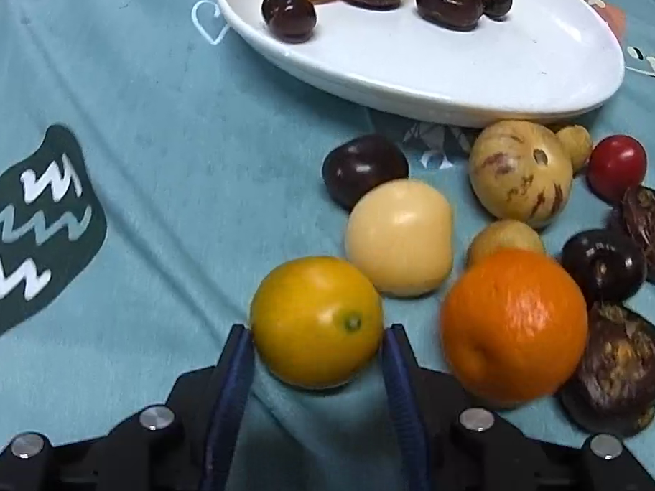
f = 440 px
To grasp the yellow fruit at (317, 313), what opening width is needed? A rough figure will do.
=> 35 millimetres
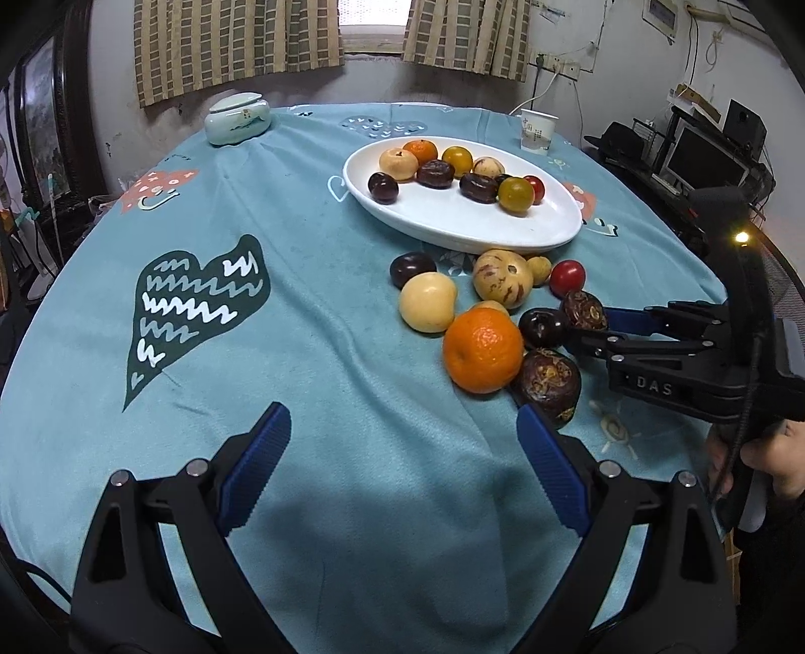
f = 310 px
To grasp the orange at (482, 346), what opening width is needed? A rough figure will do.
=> 44 millimetres
